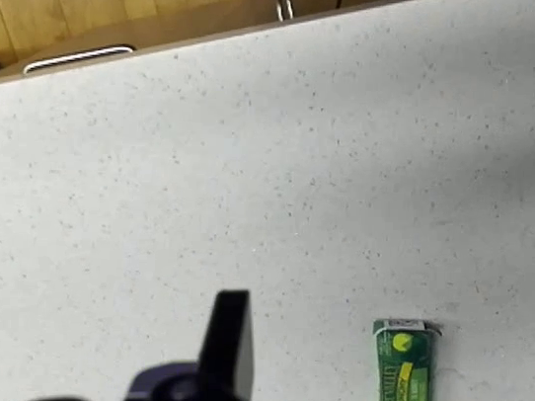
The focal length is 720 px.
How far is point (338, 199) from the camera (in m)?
0.527
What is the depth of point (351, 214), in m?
0.531
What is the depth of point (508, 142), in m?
0.502
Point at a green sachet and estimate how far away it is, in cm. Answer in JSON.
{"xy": [402, 336], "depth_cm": 54.8}
